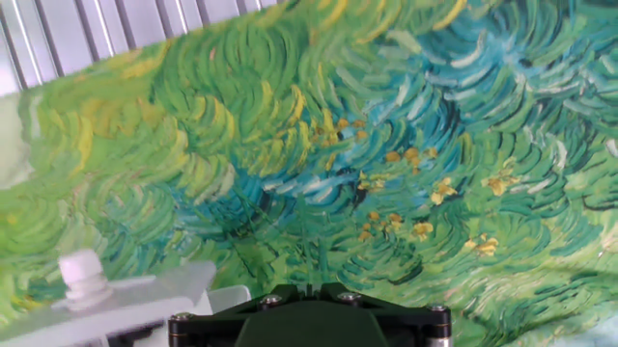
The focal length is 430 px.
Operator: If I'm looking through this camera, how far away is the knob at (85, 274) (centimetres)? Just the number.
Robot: 30.3
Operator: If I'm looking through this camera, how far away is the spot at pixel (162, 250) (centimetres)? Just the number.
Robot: 46.2
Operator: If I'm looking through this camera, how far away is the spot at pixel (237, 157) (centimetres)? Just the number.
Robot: 45.2
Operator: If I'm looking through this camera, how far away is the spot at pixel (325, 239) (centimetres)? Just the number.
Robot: 47.0
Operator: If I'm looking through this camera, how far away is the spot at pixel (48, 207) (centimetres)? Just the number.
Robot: 44.8
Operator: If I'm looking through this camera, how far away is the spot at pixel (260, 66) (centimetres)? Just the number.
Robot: 44.3
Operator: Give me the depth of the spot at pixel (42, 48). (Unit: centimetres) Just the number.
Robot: 43.5
